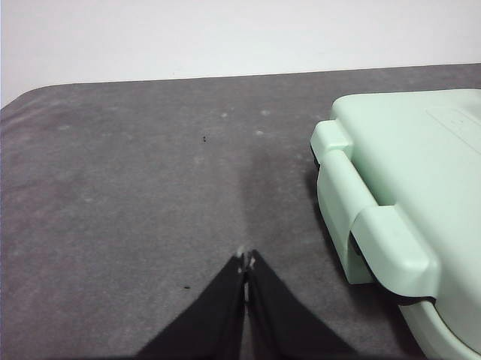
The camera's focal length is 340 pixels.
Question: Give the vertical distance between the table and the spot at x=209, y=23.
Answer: It's 9.8 centimetres up.

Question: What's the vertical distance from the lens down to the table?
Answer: It's 20.8 centimetres up.

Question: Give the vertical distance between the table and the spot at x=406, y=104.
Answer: Its height is 8.9 centimetres.

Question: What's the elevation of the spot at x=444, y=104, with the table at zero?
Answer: Its height is 8.9 centimetres.

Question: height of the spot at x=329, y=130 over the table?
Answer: Its height is 7.9 centimetres.

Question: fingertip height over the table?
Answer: The drop is 11.4 centimetres.

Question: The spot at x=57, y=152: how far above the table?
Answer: It's 0.0 centimetres up.

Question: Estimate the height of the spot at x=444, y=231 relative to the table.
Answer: Its height is 8.7 centimetres.

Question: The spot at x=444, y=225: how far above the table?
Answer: It's 8.8 centimetres up.

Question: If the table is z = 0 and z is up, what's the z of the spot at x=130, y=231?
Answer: Its height is 0.0 centimetres.

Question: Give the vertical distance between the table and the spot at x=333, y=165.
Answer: Its height is 7.1 centimetres.

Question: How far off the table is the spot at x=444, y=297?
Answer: Its height is 7.0 centimetres.

